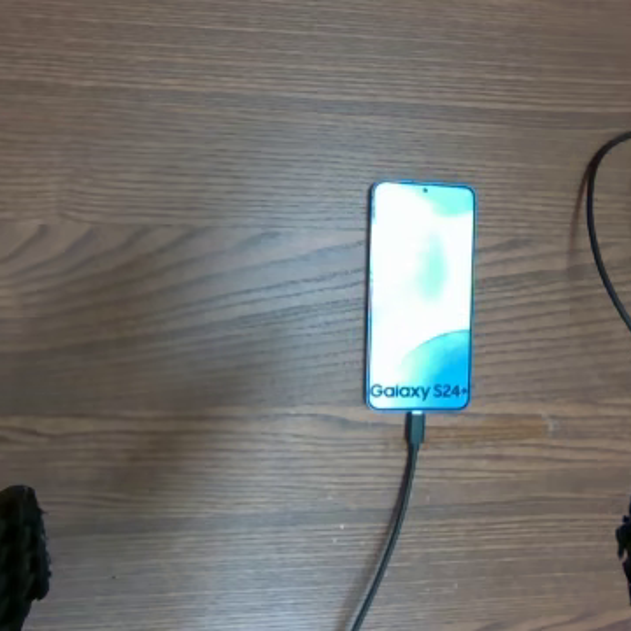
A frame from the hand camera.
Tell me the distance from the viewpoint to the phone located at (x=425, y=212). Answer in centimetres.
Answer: Maybe 39.5 cm.
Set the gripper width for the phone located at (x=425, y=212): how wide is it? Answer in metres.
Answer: 0.074 m wide.
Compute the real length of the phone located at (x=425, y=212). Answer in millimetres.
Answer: around 157 mm
